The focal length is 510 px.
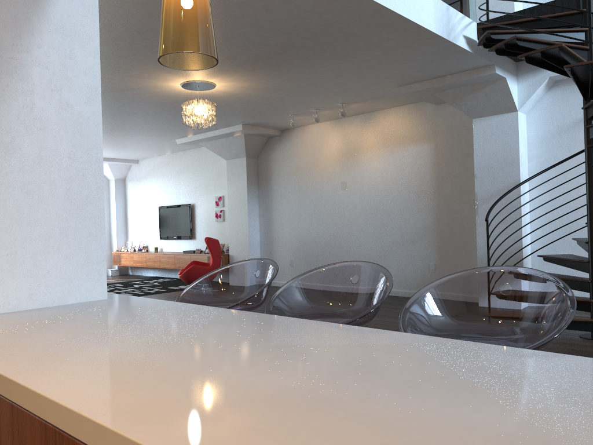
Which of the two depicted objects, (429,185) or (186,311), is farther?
(429,185)

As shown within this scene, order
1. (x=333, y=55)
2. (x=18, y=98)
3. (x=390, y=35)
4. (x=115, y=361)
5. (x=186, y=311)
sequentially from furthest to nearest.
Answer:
(x=333, y=55) > (x=390, y=35) > (x=18, y=98) > (x=186, y=311) > (x=115, y=361)

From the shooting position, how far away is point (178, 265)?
37.5 ft

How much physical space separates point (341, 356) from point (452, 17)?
193 inches

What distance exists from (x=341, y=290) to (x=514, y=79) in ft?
17.7

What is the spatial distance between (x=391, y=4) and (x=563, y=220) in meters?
3.81

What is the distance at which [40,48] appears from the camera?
224cm

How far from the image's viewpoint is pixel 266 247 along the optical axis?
401 inches

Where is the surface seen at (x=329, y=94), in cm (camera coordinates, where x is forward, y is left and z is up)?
(717, -46, 179)

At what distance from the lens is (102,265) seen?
2.42 m

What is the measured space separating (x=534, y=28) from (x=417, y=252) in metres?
3.71

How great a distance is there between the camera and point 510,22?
5.17m

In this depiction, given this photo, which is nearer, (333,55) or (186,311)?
(186,311)

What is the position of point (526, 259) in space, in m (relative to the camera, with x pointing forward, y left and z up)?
(6.64, -2.97, -0.48)

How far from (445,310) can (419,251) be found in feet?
20.4

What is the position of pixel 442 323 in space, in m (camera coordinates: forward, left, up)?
(1.79, -0.51, -0.35)

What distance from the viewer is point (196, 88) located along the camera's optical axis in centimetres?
659

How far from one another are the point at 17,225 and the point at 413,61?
15.8 feet

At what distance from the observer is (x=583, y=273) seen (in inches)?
251

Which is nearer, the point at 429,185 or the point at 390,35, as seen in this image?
the point at 390,35

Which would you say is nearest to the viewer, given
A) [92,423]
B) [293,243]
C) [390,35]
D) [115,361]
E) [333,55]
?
[92,423]

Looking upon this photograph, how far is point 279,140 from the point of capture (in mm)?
9870

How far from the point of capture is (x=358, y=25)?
470 cm
